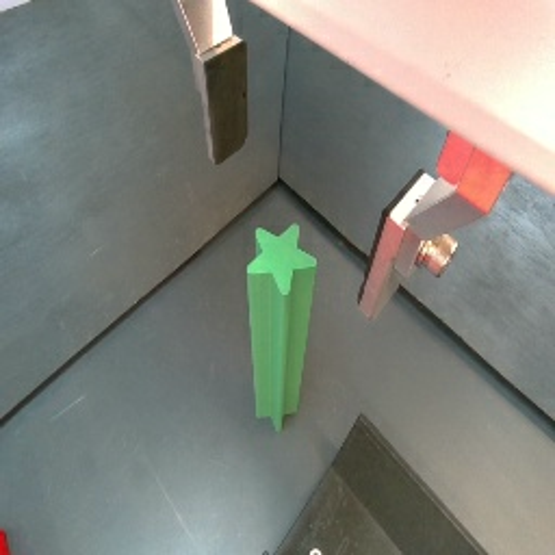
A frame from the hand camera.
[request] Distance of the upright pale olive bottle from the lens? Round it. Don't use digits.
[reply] Not in the image.
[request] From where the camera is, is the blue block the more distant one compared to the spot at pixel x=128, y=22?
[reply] Not visible.
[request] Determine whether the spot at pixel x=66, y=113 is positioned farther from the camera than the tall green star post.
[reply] Yes.
